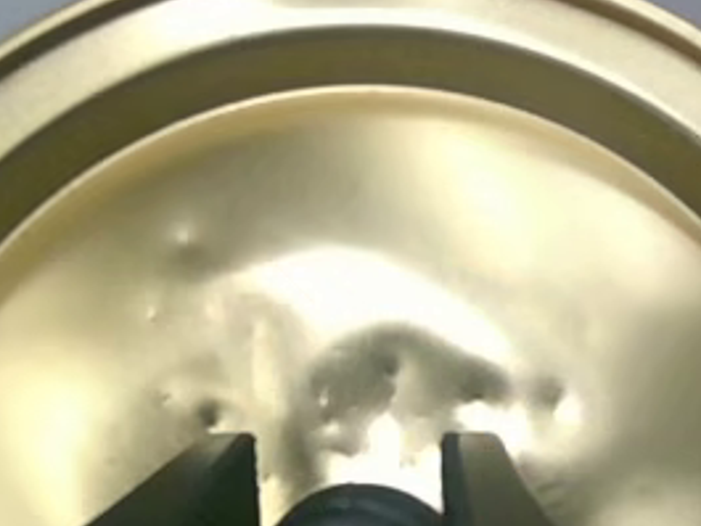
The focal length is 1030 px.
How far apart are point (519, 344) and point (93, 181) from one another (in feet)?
0.218

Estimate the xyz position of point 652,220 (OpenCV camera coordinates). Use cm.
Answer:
(4.3, -0.6, 14.4)

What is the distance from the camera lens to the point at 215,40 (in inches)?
5.83

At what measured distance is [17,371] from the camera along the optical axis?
0.153m

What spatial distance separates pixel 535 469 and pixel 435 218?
3.8 cm

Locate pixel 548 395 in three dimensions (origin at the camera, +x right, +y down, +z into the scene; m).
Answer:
(0.028, 0.019, 0.143)

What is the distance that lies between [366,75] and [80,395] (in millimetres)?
61

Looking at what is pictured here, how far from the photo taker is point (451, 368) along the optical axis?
0.477 feet

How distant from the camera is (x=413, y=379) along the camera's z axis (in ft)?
0.478

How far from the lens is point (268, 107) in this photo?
0.505ft

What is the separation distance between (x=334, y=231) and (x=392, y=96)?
0.85 inches

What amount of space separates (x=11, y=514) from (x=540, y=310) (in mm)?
79

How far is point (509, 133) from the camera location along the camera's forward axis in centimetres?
14.8

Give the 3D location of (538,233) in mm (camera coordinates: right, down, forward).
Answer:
(27, -4, 146)

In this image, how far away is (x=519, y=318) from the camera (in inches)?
5.72

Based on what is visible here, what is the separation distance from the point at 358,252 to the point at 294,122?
2.2 cm

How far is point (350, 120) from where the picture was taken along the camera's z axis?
15.2 centimetres

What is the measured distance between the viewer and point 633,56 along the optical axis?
0.138m
